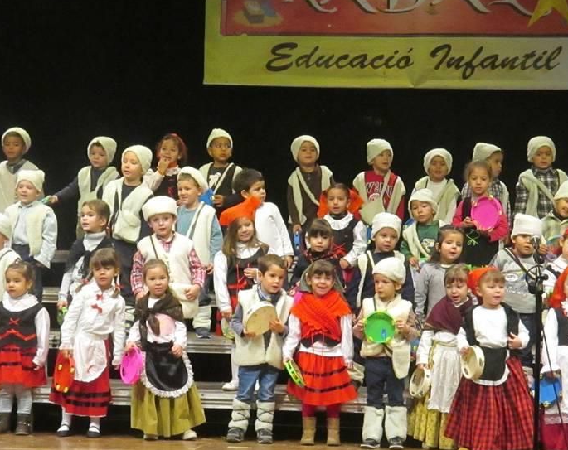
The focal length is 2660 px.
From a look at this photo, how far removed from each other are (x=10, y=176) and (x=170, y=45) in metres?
1.54

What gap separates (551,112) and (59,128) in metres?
3.14

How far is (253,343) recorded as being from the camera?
13672 millimetres

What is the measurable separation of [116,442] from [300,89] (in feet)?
12.9

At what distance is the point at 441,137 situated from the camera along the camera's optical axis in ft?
54.4

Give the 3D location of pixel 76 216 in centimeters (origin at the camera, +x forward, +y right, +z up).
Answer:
(1711, -133, 5)

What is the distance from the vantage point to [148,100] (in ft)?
55.5

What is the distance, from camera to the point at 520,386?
13.2 meters

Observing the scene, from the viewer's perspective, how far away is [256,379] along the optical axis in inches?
540

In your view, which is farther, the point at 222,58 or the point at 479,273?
the point at 222,58

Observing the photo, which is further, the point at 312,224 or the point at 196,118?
the point at 196,118

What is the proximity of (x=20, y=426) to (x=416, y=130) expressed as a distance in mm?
3849

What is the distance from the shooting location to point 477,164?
1493 cm

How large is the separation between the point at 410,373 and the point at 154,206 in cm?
167

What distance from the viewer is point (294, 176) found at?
15.9 metres

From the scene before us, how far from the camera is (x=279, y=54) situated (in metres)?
16.2

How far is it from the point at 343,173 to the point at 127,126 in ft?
4.62

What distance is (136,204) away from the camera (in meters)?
15.1

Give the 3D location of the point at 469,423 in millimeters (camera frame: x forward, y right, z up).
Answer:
(13218, 924, -985)

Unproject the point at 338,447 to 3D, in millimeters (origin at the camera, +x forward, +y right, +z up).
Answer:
(13472, 277, -1131)
